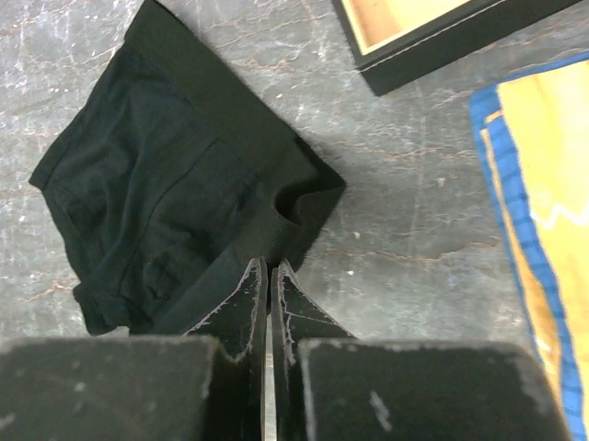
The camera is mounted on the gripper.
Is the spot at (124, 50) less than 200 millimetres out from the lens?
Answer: nope
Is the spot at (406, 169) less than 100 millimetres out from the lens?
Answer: nope
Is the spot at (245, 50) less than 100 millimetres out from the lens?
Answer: nope
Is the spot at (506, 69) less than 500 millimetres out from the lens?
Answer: yep
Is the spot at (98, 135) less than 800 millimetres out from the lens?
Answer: yep
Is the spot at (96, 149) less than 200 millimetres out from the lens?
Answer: nope
